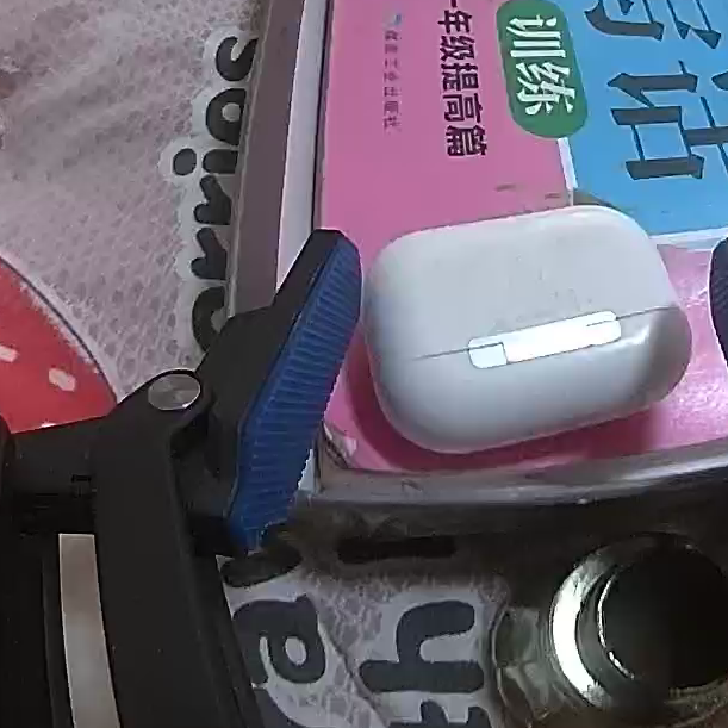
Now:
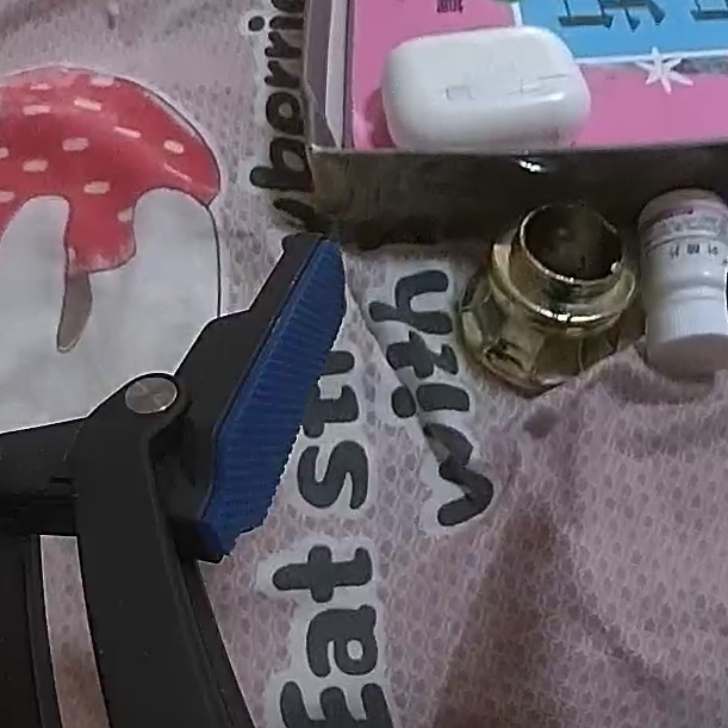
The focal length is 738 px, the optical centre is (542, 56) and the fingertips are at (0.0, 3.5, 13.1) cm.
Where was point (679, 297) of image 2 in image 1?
out of view
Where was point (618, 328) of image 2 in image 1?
[724, 707]
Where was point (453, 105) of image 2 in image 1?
[482, 373]
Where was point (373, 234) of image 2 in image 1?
[361, 549]
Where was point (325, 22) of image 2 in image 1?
[278, 166]
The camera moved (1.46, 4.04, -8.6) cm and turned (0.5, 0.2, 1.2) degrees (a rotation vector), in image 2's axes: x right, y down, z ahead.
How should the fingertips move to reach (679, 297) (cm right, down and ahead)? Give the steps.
Same point in image 1: out of view, so can't triangulate
Depth by eye ≈ 17.6 cm
Right of the camera ≈ 3.4 cm
Down from the camera ≈ 6.0 cm
From the fingertips = (right, down, depth) - fingertips = (3.4, 6.0, 17.6) - (0.0, 3.5, 13.1) = (3.4, 2.5, 4.5) cm
Between the fingers? no
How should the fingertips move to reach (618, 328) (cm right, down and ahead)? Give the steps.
Same point in image 1: (724, 707)
Lens distortion: too large to triangulate
Depth by eye ≈ 17.4 cm
Right of the camera ≈ 1.9 cm
Down from the camera ≈ 6.8 cm
From the fingertips = (right, down, depth) - fingertips = (1.9, 6.8, 17.4) - (0.0, 3.5, 13.1) = (1.9, 3.3, 4.3) cm
Between the fingers? no
